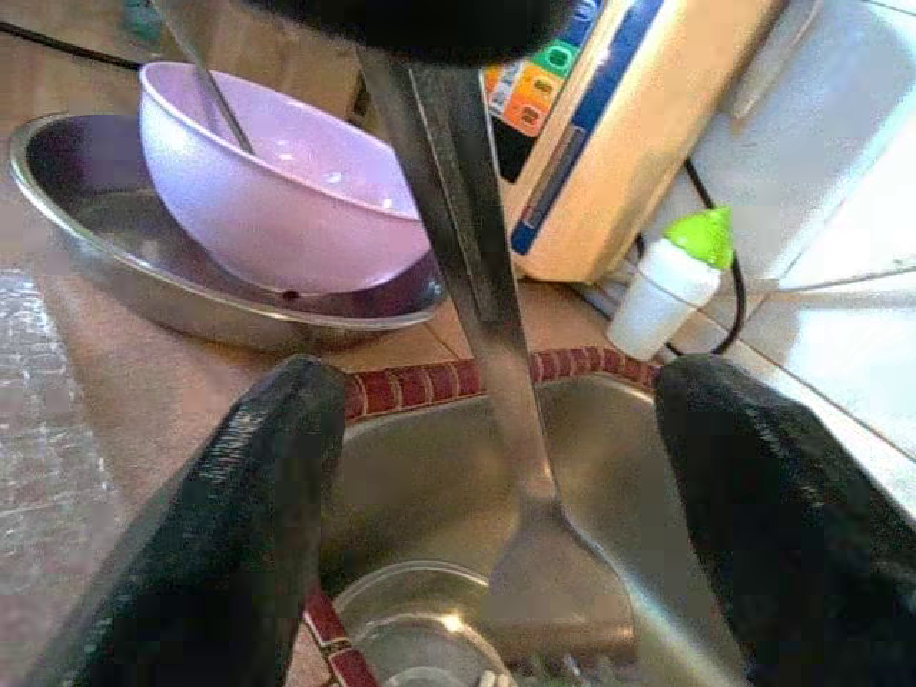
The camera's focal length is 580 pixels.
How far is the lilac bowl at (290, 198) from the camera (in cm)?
22.9
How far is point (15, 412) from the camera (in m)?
0.151
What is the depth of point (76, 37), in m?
0.465
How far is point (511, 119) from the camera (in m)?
0.384
